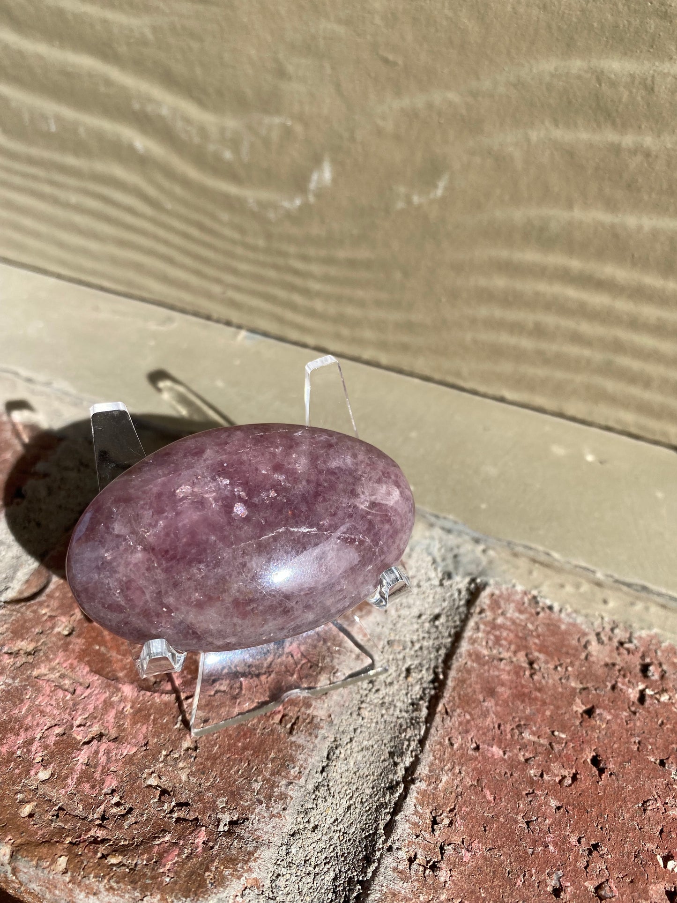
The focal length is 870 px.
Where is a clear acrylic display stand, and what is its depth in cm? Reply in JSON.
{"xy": [272, 661], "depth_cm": 17.2}
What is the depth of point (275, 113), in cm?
20.8
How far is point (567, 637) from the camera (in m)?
0.182
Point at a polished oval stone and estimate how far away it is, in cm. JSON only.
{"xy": [240, 537], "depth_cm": 14.9}
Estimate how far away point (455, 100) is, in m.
0.191
